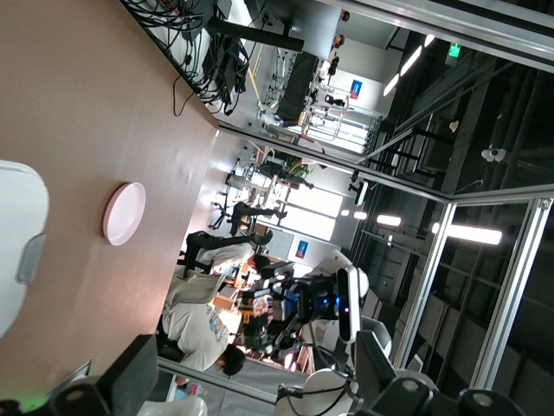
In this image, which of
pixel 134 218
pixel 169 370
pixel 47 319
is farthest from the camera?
pixel 169 370

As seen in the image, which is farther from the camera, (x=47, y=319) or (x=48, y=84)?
(x=47, y=319)

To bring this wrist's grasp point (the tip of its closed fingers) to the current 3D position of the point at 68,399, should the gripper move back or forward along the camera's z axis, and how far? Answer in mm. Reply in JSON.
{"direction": "back", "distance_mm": 64}

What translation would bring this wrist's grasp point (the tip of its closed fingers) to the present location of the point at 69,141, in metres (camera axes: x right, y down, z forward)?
(-0.398, -0.198, 0.482)

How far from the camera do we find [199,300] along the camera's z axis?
241.1 cm

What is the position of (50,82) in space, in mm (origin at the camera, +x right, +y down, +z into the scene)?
(-386, -217, 560)

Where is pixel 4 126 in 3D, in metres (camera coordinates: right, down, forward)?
(-0.416, -0.128, 0.503)

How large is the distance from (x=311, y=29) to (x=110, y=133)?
28.29 inches

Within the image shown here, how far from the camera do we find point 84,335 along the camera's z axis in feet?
3.061

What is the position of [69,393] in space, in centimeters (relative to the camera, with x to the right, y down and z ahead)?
(-6.5, 5.6, 10.2)

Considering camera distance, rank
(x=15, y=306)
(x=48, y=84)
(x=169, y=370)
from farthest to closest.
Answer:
1. (x=169, y=370)
2. (x=48, y=84)
3. (x=15, y=306)

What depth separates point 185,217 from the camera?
1.525 m

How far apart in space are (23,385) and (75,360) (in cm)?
19.0

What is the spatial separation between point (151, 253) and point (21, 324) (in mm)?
575

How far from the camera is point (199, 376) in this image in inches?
60.60

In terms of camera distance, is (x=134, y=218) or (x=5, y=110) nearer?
(x=5, y=110)

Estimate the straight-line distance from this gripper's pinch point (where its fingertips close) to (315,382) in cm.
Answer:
60.5

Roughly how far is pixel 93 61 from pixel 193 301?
201.3cm

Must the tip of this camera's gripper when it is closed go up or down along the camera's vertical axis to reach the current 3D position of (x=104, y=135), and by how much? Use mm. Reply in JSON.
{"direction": "up", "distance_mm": 233}

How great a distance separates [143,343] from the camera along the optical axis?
0.451ft

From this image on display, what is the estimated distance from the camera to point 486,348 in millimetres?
1017

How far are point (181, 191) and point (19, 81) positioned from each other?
2.869ft

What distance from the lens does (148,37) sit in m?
0.794

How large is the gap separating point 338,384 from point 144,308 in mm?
967

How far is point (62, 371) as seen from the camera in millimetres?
876

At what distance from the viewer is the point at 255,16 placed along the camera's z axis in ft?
3.783
